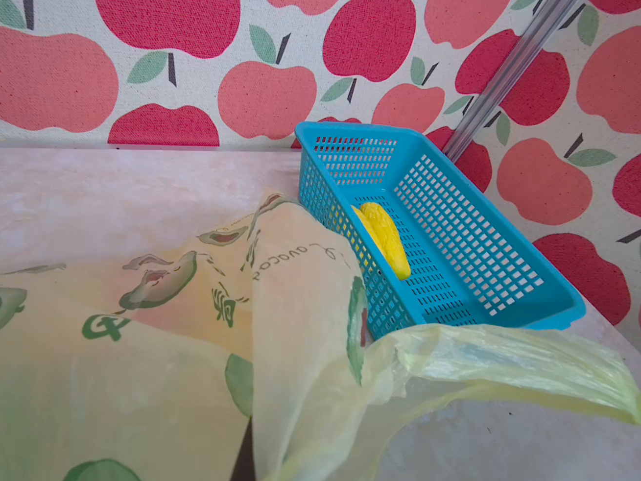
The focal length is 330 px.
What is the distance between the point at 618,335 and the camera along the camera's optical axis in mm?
622

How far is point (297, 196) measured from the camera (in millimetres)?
540

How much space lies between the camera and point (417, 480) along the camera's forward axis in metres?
0.333

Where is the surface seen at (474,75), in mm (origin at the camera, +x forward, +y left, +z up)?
(771, -319, 331)

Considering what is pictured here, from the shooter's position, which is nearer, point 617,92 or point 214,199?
point 214,199

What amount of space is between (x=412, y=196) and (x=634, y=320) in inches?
17.14

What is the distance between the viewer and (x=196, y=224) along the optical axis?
42.0 centimetres

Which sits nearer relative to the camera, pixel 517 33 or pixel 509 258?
pixel 509 258

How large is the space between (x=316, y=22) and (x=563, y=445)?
61.7 cm

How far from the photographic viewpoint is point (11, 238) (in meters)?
0.305

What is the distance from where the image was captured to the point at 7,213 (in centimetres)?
31.9

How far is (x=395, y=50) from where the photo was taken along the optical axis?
0.631 m

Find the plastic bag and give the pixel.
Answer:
[32,386]

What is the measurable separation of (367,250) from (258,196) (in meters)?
0.213

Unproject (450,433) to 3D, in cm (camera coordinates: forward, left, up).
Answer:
(37.9, -13.4, -19.3)

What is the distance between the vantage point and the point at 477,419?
404 millimetres

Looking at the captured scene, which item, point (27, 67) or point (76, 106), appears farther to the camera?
point (76, 106)

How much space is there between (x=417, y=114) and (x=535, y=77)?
0.754ft
